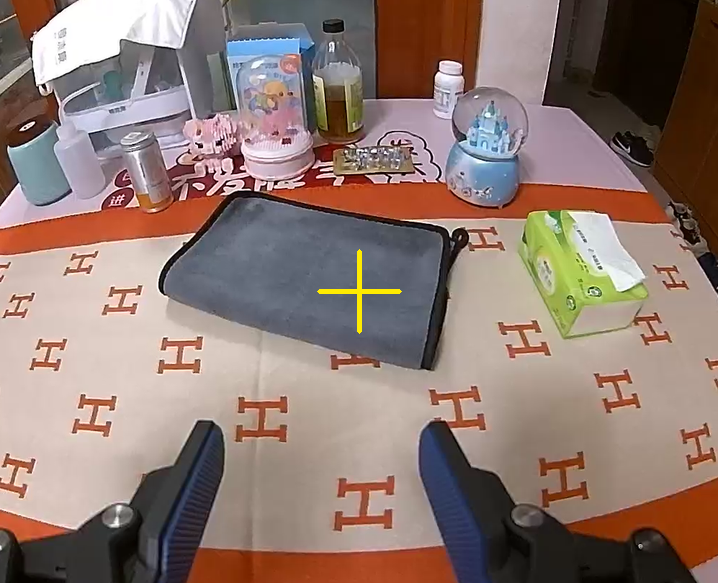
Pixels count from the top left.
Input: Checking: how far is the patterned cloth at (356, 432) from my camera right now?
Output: 36.6 centimetres
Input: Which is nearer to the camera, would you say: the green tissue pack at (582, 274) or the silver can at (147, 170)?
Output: The green tissue pack
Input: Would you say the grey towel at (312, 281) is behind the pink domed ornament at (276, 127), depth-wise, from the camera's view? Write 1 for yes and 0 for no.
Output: 0
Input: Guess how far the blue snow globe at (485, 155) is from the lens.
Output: 51.9 centimetres
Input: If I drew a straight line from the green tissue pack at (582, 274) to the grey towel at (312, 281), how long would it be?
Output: 28.1 centimetres
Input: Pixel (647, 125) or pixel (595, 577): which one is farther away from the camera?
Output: Pixel (647, 125)
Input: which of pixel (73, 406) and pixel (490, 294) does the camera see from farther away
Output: Pixel (490, 294)
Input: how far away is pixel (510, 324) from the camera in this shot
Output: 44.2 centimetres
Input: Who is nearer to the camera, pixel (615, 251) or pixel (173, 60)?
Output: Pixel (615, 251)
